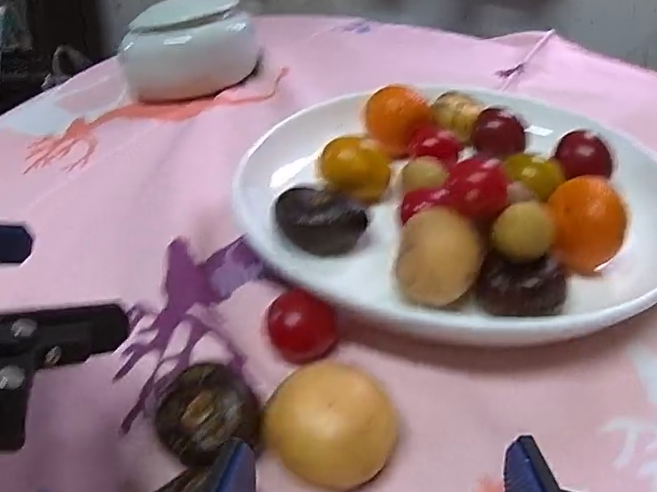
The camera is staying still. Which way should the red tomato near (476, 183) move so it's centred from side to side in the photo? left
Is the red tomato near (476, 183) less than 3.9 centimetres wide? yes
